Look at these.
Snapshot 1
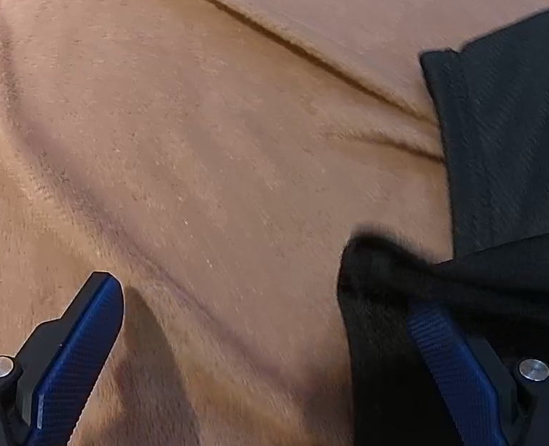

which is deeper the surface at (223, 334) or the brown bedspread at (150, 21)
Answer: The brown bedspread at (150, 21).
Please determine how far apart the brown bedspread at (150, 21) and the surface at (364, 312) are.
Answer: 13.4 centimeters.
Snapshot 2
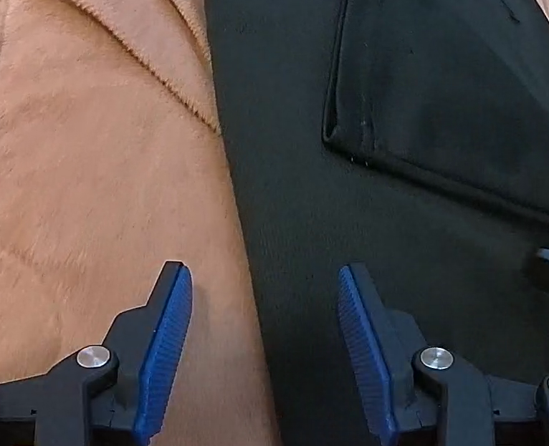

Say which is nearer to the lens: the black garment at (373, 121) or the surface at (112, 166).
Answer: The surface at (112, 166).
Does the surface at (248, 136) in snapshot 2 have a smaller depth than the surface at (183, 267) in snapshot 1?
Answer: No.
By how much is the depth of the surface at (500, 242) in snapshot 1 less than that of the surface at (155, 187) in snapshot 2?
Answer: 2.8 centimeters.
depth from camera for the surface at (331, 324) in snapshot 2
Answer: 13.9 centimeters.
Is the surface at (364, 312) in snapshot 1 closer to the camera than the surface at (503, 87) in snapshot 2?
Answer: Yes.
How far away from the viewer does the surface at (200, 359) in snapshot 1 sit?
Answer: 11.7 centimeters.
